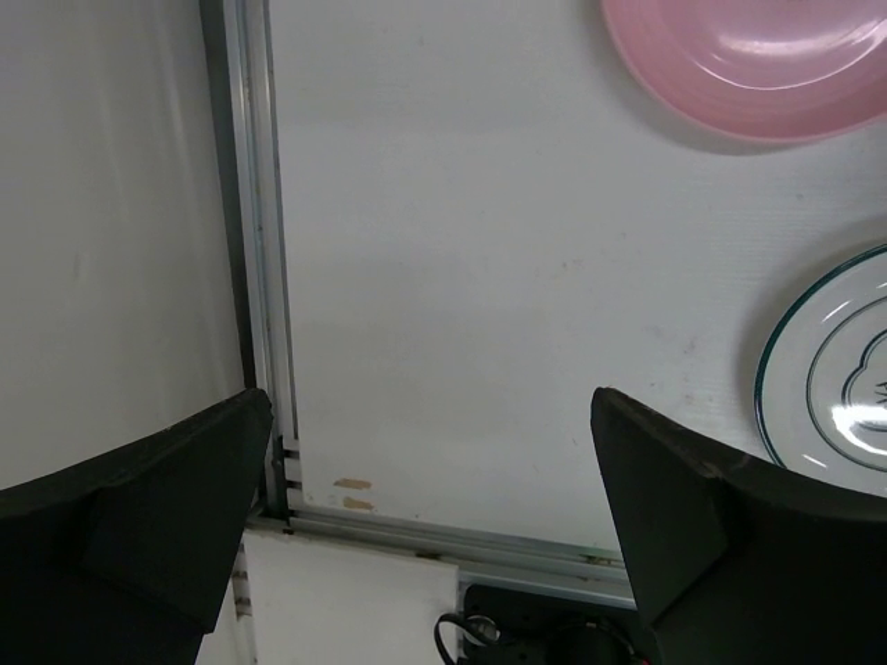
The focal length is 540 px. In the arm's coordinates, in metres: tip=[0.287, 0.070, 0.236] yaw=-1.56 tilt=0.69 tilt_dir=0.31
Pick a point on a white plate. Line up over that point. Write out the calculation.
White plate: at (821, 387)
Spot straight below the gripper: (517, 287)
Offset right in the image ≈ 0.189 m
Offset up in the image ≈ -0.056 m
Image right, in the arm's axes = (cos(yaw), sin(yaw)) = (cos(-1.56), sin(-1.56)) = (0.011, -1.000)
Image up, in the arm's axes = (-sin(yaw), cos(yaw)) = (1.000, 0.011)
Move = offset right · image right + offset up · image up = 0.189 · (0.011, -1.000) + (-0.056) · (1.000, 0.011) = (-0.054, -0.190) m
Goal = tip + move = (0.287, 0.070) + (-0.054, -0.190) = (0.233, -0.120) m
Distance to move = √((-0.054)² + (-0.190)²) = 0.198 m
Lined up already (within 0.02 m)? 0.198 ≥ 0.02, so no
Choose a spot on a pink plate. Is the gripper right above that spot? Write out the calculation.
Pink plate: at (762, 69)
Spot straight below the gripper: (517, 287)
Offset right in the image ≈ 0.132 m
Offset up in the image ≈ 0.125 m
Image right, in the arm's axes = (cos(yaw), sin(yaw)) = (cos(-1.56), sin(-1.56)) = (0.011, -1.000)
Image up, in the arm's axes = (-sin(yaw), cos(yaw)) = (1.000, 0.011)
Move = offset right · image right + offset up · image up = 0.132 · (0.011, -1.000) + 0.125 · (1.000, 0.011) = (0.126, -0.131) m
Goal = tip + move = (0.287, 0.070) + (0.126, -0.131) = (0.413, -0.061) m
Distance to move = √(0.126² + (-0.131)²) = 0.182 m
Lined up (within 0.02 m)? 0.182 ≥ 0.02, so no
